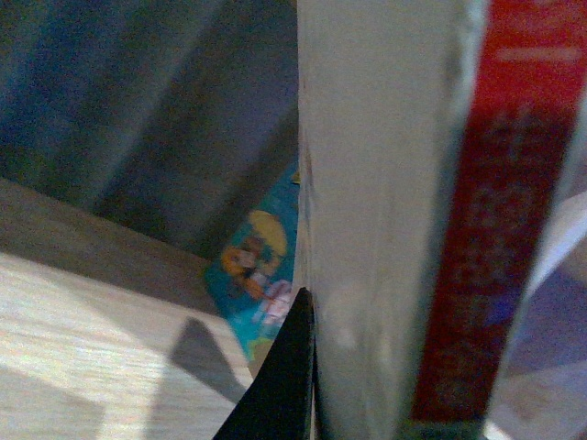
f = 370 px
Q1. Tell me how far into the scene point 124,305 sits, measured from the camera.
A1. approximately 321 mm

Q2. depth of point 404,146
A2. approximately 58 mm

Q3. distance from point 237,341 to point 404,146?
A3. approximately 359 mm

Q4. i need the depth for point 397,291
A4. approximately 61 mm

Q5. Check the photo: how much farther is point 237,341 than point 415,200?
A5. approximately 327 mm

Q6. Compare point 237,407 with point 44,222: which one is closer to the camera?
A6. point 237,407

Q7. Could you work out the distance between point 124,305 and point 397,291?
A7. approximately 314 mm

